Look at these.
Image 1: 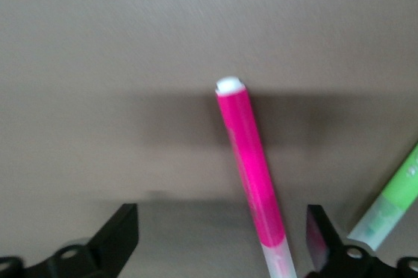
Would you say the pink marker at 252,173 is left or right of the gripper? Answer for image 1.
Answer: I'd say right.
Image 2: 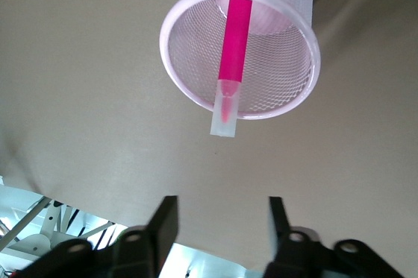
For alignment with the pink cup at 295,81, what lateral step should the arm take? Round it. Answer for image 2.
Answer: Close to 4 centimeters right.
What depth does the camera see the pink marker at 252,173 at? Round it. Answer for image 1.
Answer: 15 centimeters or so.
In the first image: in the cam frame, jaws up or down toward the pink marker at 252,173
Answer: Shift up.
